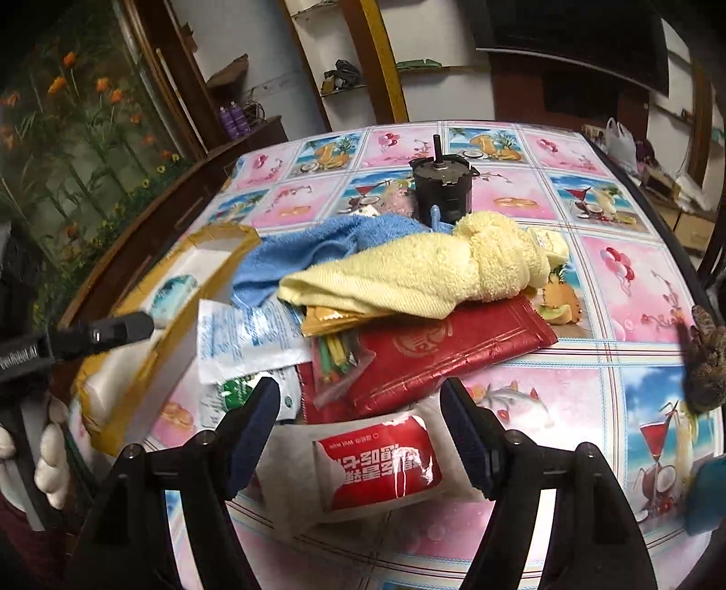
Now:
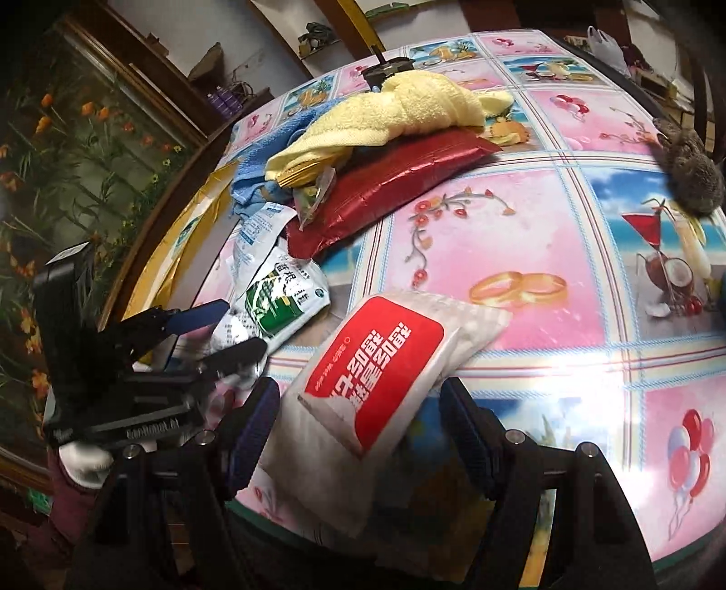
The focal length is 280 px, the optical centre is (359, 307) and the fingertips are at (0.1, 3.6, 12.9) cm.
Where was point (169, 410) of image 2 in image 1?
out of view
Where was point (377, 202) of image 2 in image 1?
[420, 391]
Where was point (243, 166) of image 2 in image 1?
[250, 262]
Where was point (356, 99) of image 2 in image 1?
[427, 242]
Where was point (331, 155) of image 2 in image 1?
[378, 314]
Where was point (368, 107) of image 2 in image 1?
[442, 266]
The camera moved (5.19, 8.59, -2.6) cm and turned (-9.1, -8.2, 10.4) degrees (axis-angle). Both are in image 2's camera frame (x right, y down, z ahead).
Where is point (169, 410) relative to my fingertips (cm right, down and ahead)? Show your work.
Same point in image 1: out of view, so can't triangulate
Depth by eye ≈ 11.2 cm
Right of the camera ≈ -9.7 cm
Down from the camera ≈ 5.3 cm
From the fingertips = (right, down, depth) - fingertips = (-9.7, 5.3, 11.2) - (0.1, 3.6, 12.9) = (-9.8, 1.7, -1.7) cm
Between the fingers? no
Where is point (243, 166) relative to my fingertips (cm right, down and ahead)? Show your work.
Same point in image 1: (250, 262)
Lens distortion: too large to triangulate
Depth by eye ≈ 24.0 cm
Right of the camera ≈ -11.7 cm
Down from the camera ≈ -14.2 cm
From the fingertips = (right, down, depth) - fingertips = (-11.7, -14.2, 24.0) - (0.1, 3.6, 12.9) = (-11.8, -17.8, 11.1) cm
Between the fingers? no
